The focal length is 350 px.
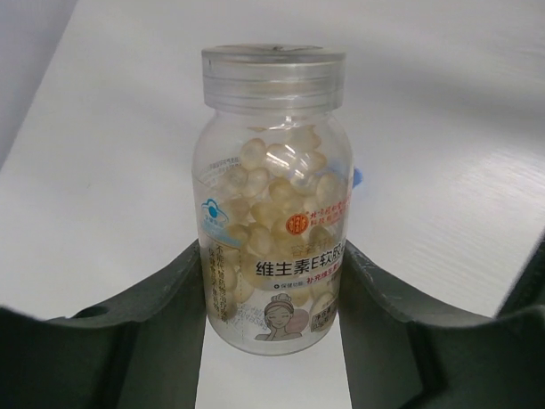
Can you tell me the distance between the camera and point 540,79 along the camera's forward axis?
0.339 meters

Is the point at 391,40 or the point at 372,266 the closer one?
the point at 372,266

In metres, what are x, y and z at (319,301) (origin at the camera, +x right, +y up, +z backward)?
(0.015, -0.031, -0.112)

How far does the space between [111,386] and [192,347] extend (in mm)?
48

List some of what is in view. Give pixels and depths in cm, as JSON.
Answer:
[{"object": "bottle", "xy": [272, 210], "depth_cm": 9.2}]

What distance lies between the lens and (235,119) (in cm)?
8.7

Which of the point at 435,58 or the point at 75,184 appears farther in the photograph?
the point at 75,184

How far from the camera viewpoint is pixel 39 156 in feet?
1.794

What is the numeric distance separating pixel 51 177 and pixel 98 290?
0.193 metres

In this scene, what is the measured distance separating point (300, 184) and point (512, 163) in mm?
345

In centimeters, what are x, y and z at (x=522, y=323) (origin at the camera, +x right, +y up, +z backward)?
(2.9, -1.4, -3.9)

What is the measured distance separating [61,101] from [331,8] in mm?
424

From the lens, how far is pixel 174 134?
1.546ft

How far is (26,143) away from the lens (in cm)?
55.7

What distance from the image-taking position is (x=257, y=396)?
41.1cm

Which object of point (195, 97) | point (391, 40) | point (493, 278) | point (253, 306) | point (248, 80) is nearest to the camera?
point (248, 80)

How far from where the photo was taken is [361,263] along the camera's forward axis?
0.110 metres

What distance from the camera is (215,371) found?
1.411 feet
